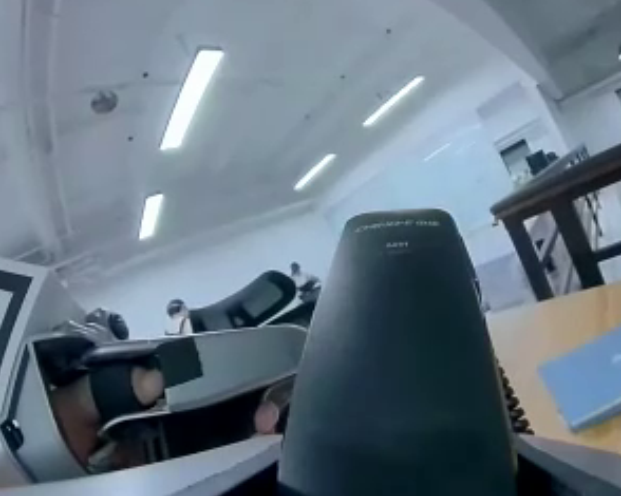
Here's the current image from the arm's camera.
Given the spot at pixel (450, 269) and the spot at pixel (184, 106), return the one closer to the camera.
the spot at pixel (450, 269)

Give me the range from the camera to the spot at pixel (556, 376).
approx. 0.33 metres

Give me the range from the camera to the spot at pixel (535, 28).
approx. 3.37 metres

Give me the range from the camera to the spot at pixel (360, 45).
approx. 3.91 metres

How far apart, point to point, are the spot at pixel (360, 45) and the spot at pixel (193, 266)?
approx. 4.25 metres

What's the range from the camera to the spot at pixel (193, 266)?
approx. 5.59 metres

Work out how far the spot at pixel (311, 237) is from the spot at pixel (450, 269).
approx. 6.26 metres

